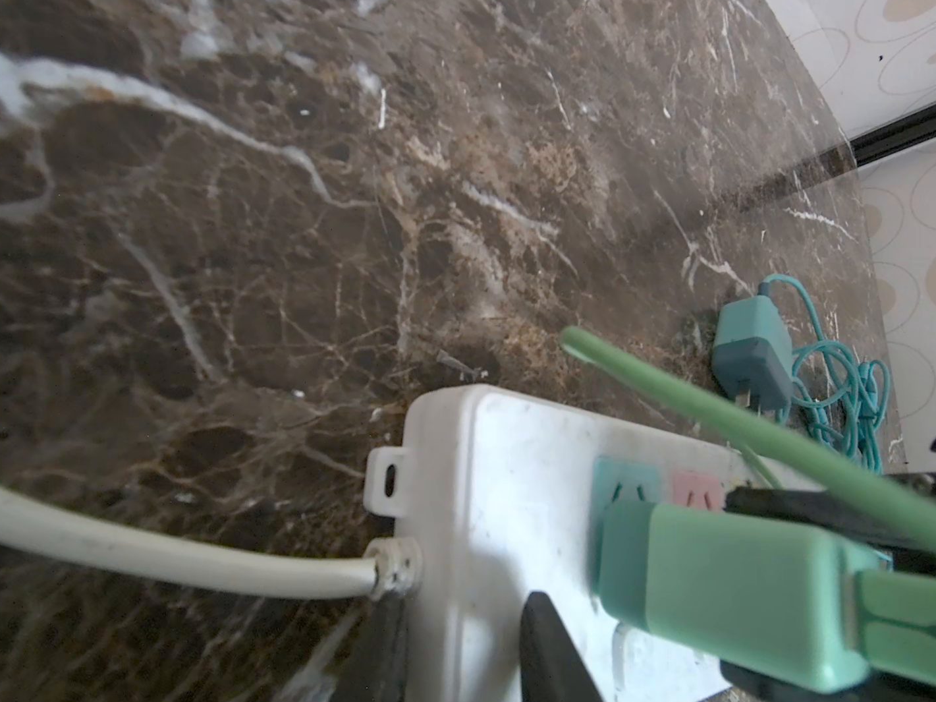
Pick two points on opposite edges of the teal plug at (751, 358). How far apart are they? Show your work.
Real size ≈ 5.2 cm
Endpoints: (751, 400), (752, 297)
Size in the image = √((752 - 751)² + (400 - 297)²) = 103 px
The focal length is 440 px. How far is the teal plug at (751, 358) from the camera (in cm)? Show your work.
Depth = focal length · real size / size in the image = 440 · 5.2 / 103 = 22.2 cm
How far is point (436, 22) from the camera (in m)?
0.15
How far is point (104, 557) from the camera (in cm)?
7.7
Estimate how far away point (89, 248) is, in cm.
8.4
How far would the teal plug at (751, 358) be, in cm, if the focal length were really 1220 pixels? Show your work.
Depth = focal length · real size / size in the image = 1220 · 5.2 / 103 = 61.6 cm
